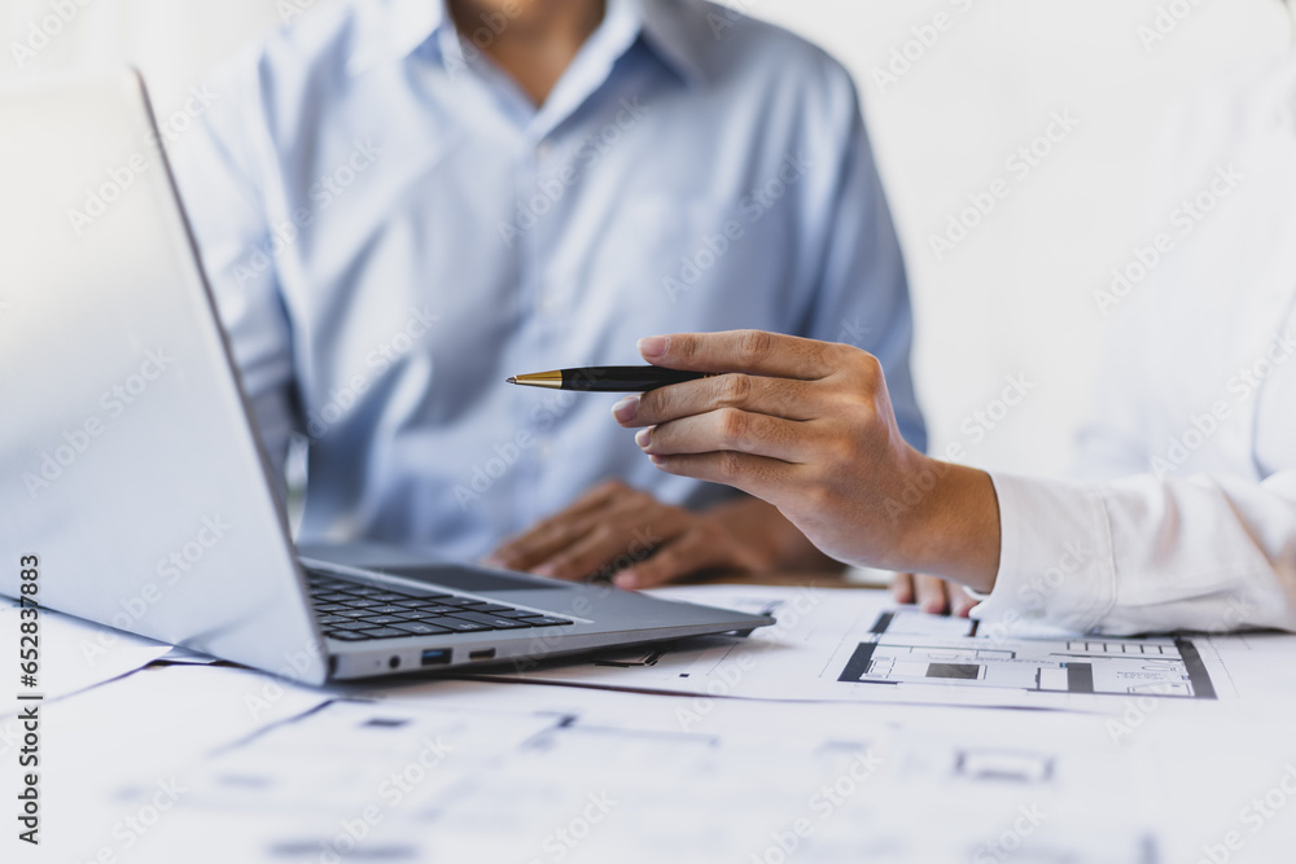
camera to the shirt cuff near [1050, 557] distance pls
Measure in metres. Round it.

About 0.89 m.

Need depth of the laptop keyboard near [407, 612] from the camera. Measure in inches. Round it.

About 34 in.

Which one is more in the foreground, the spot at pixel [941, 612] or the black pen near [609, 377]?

The black pen near [609, 377].

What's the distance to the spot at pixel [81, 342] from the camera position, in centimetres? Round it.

About 74 cm.

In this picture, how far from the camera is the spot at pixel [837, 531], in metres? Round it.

About 0.86 m.

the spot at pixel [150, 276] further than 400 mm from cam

Yes.

